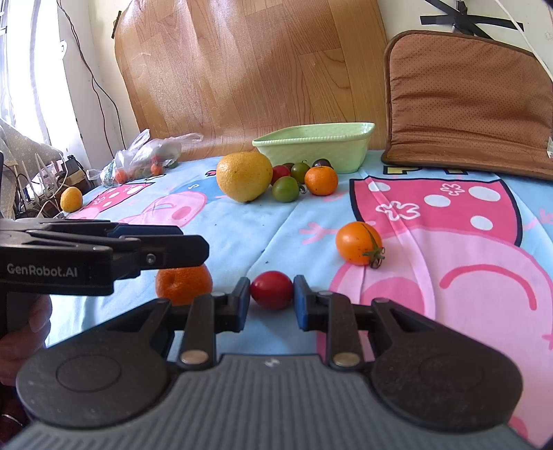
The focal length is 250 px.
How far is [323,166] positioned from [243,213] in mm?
103

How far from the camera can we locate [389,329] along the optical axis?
0.217ft

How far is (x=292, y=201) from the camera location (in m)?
0.281

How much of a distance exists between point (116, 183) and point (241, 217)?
497mm

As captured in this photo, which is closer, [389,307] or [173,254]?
[389,307]

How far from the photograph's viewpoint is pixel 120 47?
572 mm

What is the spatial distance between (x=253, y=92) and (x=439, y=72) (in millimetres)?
383

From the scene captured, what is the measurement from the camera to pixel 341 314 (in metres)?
0.081

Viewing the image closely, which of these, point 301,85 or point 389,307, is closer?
point 389,307

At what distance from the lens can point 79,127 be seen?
26.14 inches

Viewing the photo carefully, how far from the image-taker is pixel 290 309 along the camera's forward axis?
0.472ft

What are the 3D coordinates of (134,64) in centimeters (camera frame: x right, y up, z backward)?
(-41.2, 48.0, -59.7)

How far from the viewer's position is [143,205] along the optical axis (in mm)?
389

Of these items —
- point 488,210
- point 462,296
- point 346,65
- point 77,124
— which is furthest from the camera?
point 77,124

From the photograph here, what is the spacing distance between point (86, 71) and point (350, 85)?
0.875 m

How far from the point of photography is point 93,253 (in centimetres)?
8.2

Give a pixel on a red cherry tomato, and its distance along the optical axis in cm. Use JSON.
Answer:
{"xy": [272, 289], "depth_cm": 13.5}

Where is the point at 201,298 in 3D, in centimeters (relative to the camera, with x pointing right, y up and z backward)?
(-2.5, -2.8, -9.1)

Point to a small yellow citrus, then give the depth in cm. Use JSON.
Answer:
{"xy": [71, 198], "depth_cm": 48.0}
